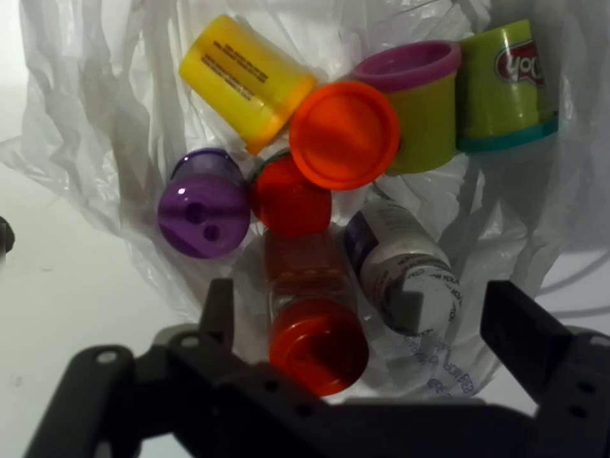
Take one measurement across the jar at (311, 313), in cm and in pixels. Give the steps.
Actual size ≈ 4.0 cm
Edges: (269, 315), (355, 311)
Size in the image = √((355 − 269)² + (315 − 311)²) = 86 px
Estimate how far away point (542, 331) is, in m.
0.13
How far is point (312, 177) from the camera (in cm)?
22.3
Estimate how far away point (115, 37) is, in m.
0.20
